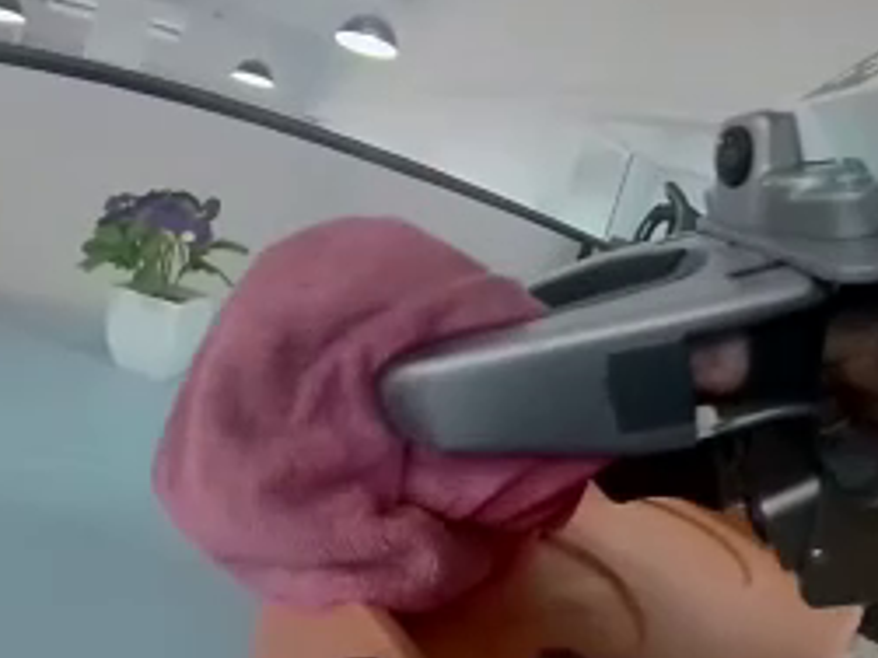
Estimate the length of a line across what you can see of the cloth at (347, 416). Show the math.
Physical size ≈ 10.6 cm
Edge pixels: (209, 337), (549, 531)
Size in pixels = sqrt((549 - 209)^2 + (531 - 337)^2) = 391 px
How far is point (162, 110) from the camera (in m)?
0.494
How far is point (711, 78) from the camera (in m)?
2.881
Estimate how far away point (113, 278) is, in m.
0.361
